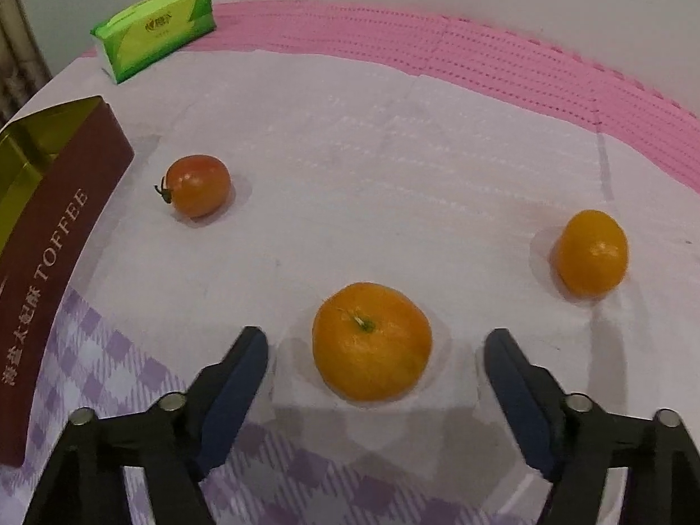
the orange at (371,339) how wide
A rough figure will do. Tell me briefly.
About 4 centimetres across.
How far is the purple-checked cloth at (300,519) to the orange at (371,339)? A rough figure will do. Tell me briefly.
Roughly 7 centimetres in a straight line.
i need the depth for the purple-checked cloth
A rough figure will do. Tell me briefly.
Somewhere near 9 centimetres.
which is deeper the orange at (371,339) or the green tissue pack
Tell me briefly.
That would be the green tissue pack.
